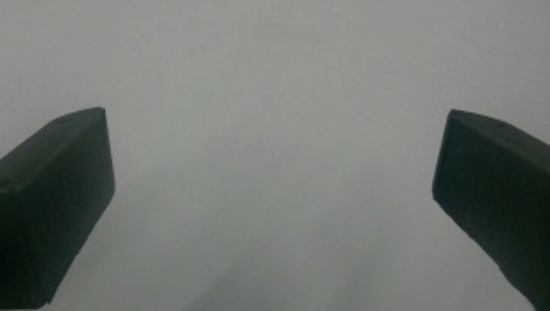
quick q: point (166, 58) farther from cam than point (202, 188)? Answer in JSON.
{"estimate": true}
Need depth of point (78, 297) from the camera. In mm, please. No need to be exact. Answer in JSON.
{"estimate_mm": 125}
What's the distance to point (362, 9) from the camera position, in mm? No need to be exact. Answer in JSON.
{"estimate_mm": 264}
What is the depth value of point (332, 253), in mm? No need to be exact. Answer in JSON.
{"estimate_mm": 148}
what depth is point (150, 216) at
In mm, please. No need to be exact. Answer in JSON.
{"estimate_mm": 147}
